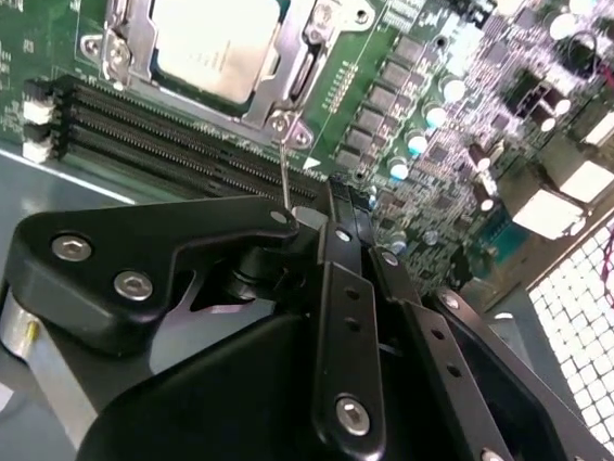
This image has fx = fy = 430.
<question>Need the farther of point 305,319 and point 16,152 from the camera.</question>
<answer>point 16,152</answer>
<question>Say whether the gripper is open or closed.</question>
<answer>The gripper looks closed or nearly closed.</answer>
<question>Depth reading at the spot near 284,165?</question>
<answer>20.0 cm</answer>
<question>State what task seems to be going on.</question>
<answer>Working on a computer motherboard's processor socket</answer>
<question>Camera-to-point 597,54 range?</question>
<answer>15.0 cm</answer>
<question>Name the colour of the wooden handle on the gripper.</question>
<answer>No wooden handle; the gripper is black.</answer>
